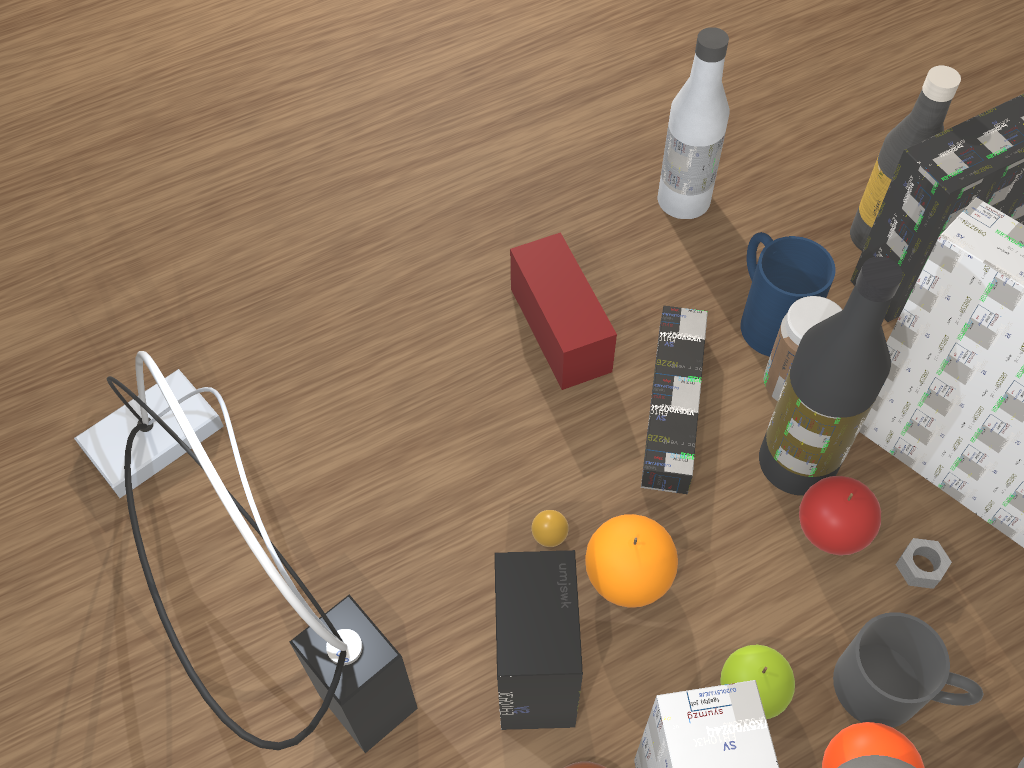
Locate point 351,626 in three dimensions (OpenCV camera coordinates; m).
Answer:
(-0.122, 0.185, 0.846)

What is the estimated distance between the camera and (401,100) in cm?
134.5

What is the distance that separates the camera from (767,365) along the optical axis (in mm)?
1108

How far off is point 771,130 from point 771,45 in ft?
0.48

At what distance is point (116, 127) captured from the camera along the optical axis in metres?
1.33

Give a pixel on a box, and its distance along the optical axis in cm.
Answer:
(537, 639), 83.3 cm

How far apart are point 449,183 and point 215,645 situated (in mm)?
577

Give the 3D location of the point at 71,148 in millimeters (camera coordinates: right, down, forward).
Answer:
(-520, -278, 1310)

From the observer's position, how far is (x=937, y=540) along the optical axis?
103.6 cm

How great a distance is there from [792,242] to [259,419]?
559 millimetres

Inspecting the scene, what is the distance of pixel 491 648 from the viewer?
987mm

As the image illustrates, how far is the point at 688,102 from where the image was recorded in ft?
3.65

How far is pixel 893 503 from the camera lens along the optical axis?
1056 millimetres

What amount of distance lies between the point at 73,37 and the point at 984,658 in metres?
1.27

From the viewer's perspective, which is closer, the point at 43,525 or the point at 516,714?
the point at 516,714

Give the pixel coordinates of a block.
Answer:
(562, 311)

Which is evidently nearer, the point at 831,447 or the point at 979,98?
the point at 831,447

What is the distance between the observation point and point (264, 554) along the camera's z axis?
67.9 centimetres

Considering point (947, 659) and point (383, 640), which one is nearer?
point (383, 640)
